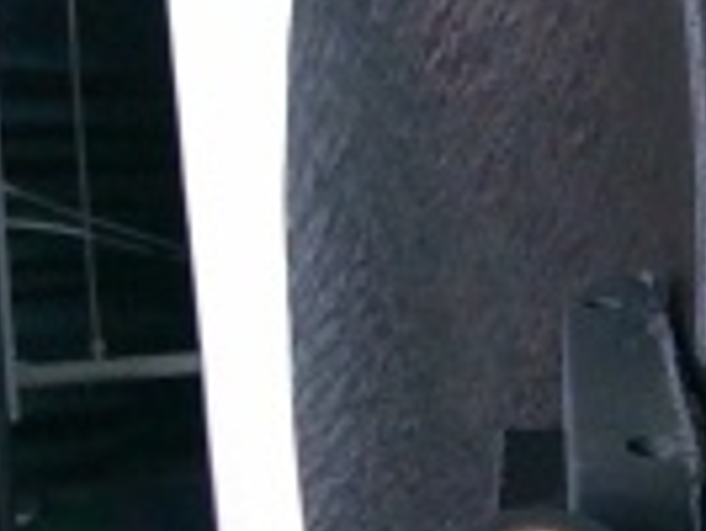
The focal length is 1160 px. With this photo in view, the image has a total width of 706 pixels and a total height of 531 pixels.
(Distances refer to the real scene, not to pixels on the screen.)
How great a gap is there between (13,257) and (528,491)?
185.9 cm

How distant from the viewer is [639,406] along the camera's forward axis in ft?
0.288

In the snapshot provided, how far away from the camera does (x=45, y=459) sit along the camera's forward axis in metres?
1.598

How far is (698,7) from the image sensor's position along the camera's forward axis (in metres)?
0.095

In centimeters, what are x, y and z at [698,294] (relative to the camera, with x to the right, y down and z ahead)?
(3.0, 0.3, 9.8)

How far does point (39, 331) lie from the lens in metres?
1.863

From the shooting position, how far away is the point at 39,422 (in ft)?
5.529

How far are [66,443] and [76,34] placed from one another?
0.685 m

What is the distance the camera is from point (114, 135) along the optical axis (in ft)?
6.360

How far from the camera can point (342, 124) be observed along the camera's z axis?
275 mm

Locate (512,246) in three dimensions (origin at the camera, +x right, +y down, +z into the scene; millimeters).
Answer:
(28, -3, 199)

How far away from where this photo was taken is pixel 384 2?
248 mm

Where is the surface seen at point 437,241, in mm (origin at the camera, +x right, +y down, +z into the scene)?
(18, -5, 231)

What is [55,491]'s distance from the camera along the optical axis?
57.26 inches
